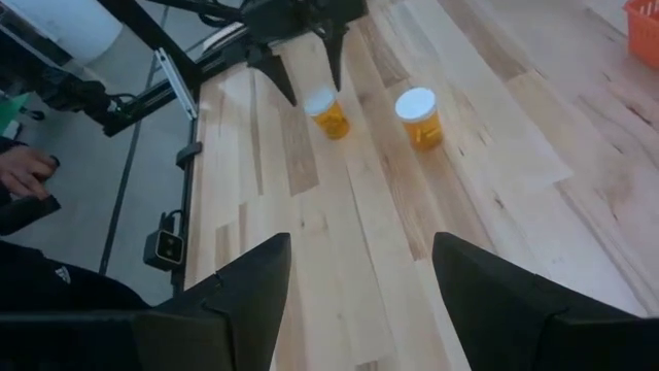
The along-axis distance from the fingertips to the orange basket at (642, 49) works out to 10.7 inches.
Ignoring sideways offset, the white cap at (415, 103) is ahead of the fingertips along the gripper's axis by 11.1 inches.
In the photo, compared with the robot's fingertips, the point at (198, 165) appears higher.
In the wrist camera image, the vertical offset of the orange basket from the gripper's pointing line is 2.7 inches up.
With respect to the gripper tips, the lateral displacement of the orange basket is 12.0 inches right.
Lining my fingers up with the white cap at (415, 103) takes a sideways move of 3.2 inches right.
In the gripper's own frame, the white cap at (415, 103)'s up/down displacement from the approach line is 0.5 inches up.
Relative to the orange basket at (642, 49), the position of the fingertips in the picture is lower.
